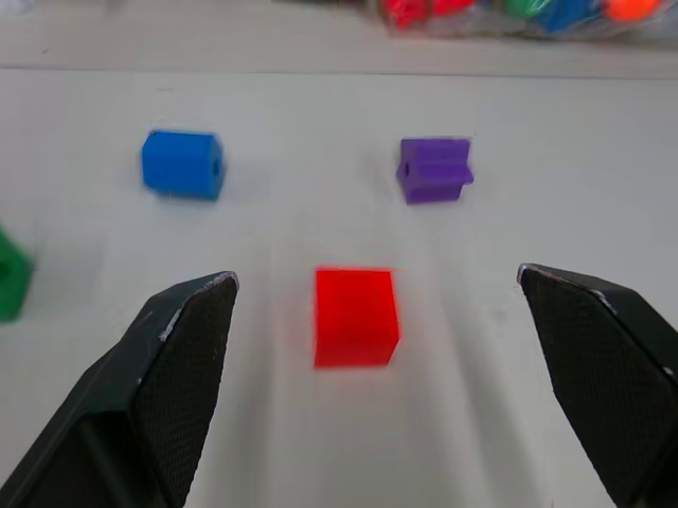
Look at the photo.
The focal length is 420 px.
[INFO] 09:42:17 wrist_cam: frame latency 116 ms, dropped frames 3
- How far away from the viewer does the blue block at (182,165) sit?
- 0.197 m
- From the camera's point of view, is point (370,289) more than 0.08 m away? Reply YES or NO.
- YES
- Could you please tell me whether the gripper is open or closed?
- The gripper is open.
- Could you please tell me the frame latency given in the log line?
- The frame latency is 116 ms.
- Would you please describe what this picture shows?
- Two black gripper fingers are spread on either side of a red cube, with blue, purple and green blocks nearby and more colourful pieces in clear plastic along the top edge.
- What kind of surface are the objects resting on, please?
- They are resting on a plain white surface.
